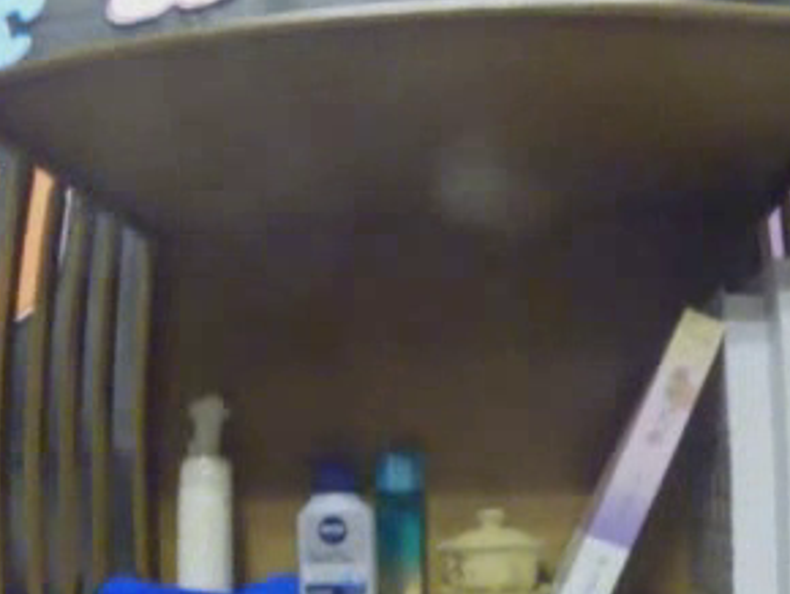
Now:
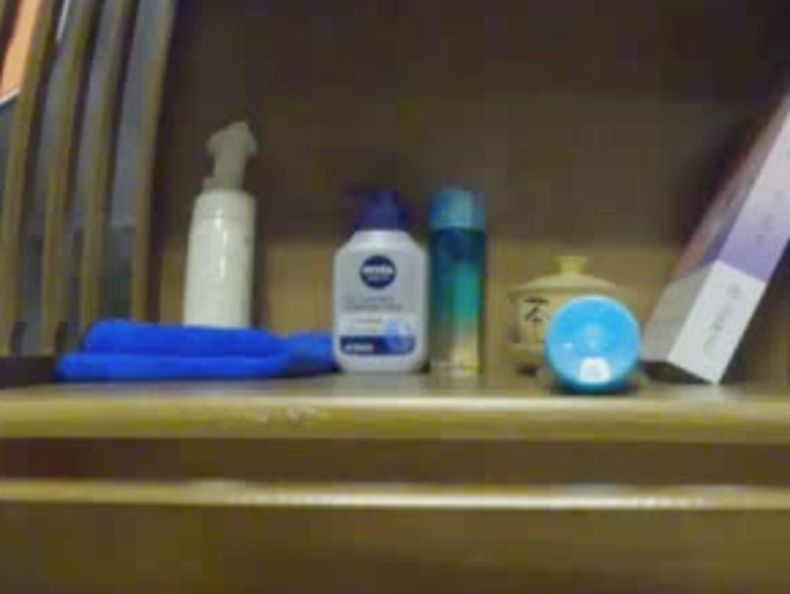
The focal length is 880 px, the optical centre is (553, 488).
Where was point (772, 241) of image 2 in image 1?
[633, 515]
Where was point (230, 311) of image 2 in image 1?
[215, 564]
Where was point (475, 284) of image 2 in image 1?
[417, 530]
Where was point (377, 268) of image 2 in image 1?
[332, 527]
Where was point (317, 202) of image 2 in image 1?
[282, 461]
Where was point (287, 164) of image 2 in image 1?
[258, 419]
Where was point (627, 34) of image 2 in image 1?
[537, 294]
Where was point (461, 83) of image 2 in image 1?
[397, 347]
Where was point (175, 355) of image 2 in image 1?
out of view
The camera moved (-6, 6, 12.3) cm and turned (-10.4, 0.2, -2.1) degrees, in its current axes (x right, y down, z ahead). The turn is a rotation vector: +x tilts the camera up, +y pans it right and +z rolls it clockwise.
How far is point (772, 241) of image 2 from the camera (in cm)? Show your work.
Same point in image 1: (633, 515)
Lens distortion: too large to triangulate
Estimated depth ≈ 41.1 cm
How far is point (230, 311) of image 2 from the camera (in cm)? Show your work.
Same point in image 1: (215, 564)
Lens distortion: too large to triangulate
Estimated depth ≈ 52.2 cm
